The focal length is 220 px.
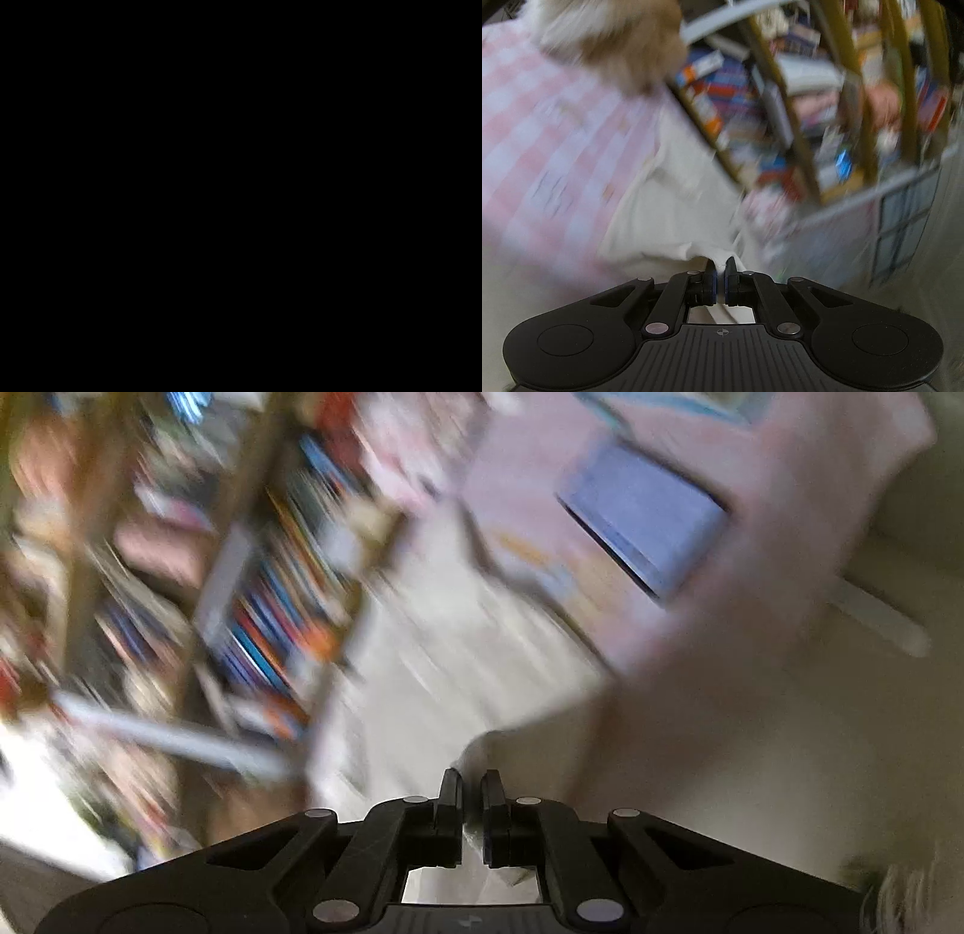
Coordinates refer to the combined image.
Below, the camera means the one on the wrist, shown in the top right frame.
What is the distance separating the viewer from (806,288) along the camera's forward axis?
0.278 ft

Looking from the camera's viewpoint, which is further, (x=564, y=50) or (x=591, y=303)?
(x=564, y=50)

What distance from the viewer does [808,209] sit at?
1082 mm

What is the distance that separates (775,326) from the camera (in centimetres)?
6.0

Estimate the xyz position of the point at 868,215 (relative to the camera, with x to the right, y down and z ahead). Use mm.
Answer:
(1128, 57, 1500)

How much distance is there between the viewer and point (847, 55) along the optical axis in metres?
0.548

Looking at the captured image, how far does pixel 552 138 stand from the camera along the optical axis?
0.176 m

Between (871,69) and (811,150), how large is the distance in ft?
1.393

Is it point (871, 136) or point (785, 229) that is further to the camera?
point (785, 229)

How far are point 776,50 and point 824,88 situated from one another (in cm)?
20.2

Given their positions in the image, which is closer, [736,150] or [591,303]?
[591,303]

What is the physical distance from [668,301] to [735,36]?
76.4 cm

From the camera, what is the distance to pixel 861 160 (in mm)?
891

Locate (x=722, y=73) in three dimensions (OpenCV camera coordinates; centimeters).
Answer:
(-0.6, -43.5, 63.5)

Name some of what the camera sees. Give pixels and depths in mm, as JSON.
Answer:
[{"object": "garment", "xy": [675, 211], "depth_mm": 374}]

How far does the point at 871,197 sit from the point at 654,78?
1.096 metres

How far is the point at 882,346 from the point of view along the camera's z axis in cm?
4.3

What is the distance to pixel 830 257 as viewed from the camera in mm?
1914
